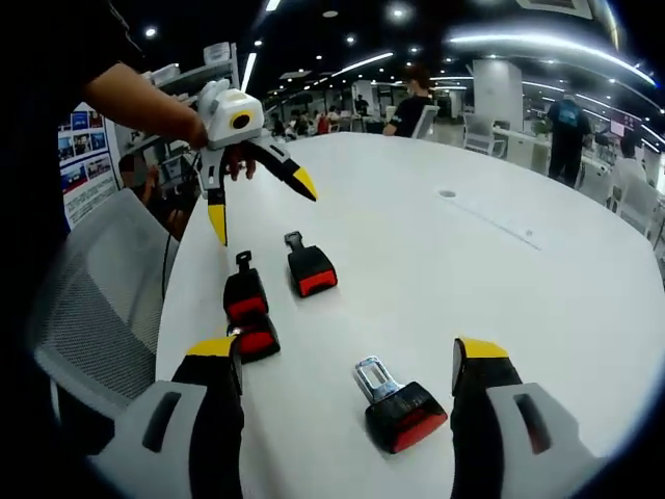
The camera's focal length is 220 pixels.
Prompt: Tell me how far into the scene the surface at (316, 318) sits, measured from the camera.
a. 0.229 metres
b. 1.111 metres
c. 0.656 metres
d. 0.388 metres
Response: a. 0.229 metres

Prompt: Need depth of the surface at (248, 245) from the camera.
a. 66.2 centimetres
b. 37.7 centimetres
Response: b. 37.7 centimetres

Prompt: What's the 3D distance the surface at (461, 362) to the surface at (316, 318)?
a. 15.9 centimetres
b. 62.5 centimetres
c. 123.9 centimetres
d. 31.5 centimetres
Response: a. 15.9 centimetres

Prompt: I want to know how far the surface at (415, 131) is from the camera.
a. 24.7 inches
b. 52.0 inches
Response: b. 52.0 inches

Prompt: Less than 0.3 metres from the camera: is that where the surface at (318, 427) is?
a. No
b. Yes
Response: b. Yes

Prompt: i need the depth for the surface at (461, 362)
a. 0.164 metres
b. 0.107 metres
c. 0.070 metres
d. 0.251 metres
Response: b. 0.107 metres

